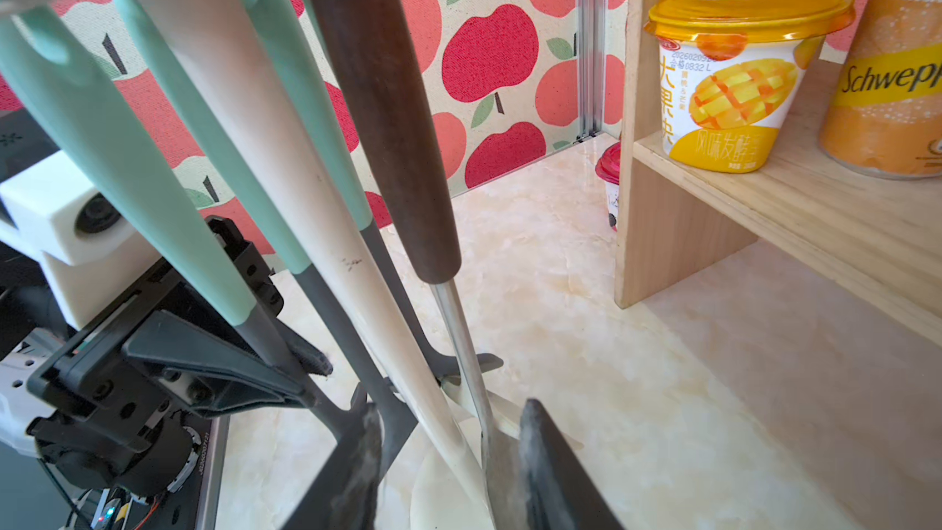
Question: how far to the white pole seen at (x=269, y=149) from the fingertips
(in mm) No need to be exact. Say it as you would aloud.
Answer: eighty-two millimetres

Question: how far to the dark wooden-handled spatula seen at (x=372, y=90) from the fingertips
(in mm) No need to be exact. Say it as you would aloud.
Answer: eighty millimetres

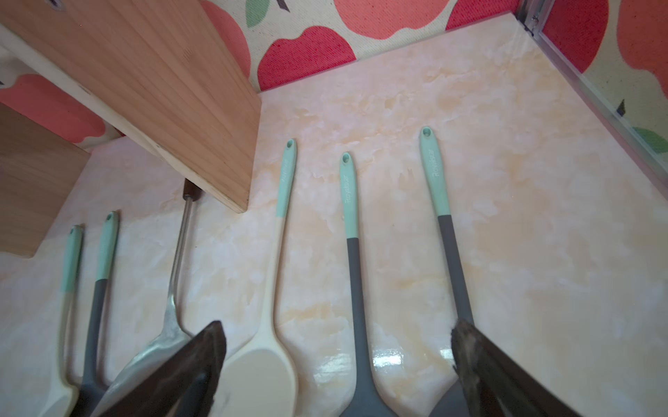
Question: how far to the grey spatula seen at (x=354, y=288) from the fingertips
(in mm) No need to be exact. Say it as you would aloud.
Answer: one hundred eighteen millimetres

Question: how far to the metal turner seen at (x=173, y=318) from the fingertips
(in mm) No need to be exact. Say it as you would aloud.
Answer: two hundred forty-nine millimetres

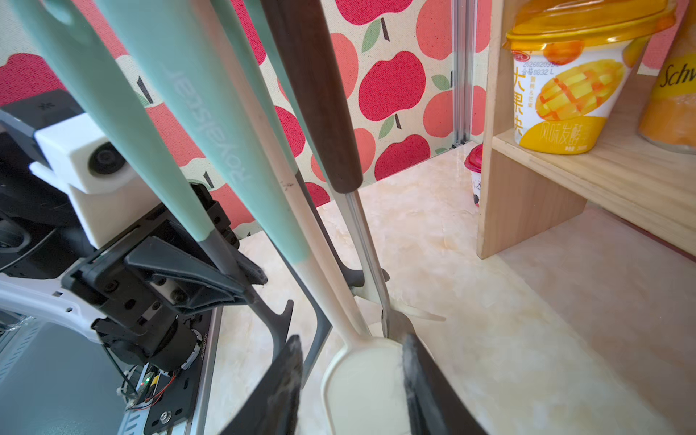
Question: how far to the dark-handled utensil seen at (x=313, y=94) from the fingertips
(in mm) No need to be exact. Say it as you would aloud.
Answer: ninety-five millimetres

Question: how far to the mango cup seen at (x=564, y=86) from the fingertips
(in mm) No need to be exact. Say it as you would aloud.
Answer: two hundred forty-seven millimetres

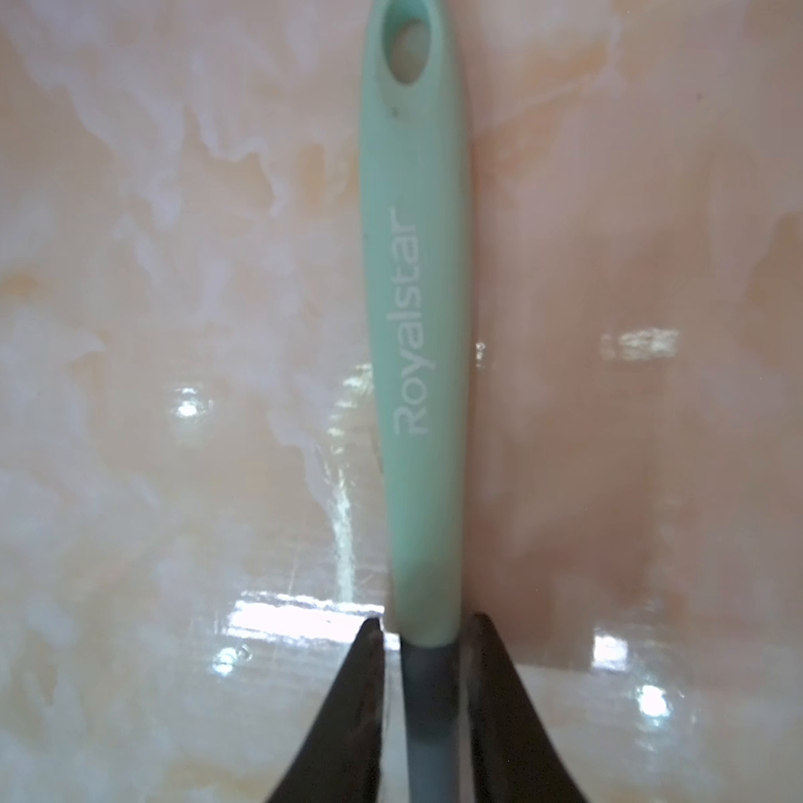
Question: how far to the matching utensil seen at (x=418, y=313) from the fingertips
(in mm) No need to be exact. Say it as you would aloud.
Answer: sixty-five millimetres

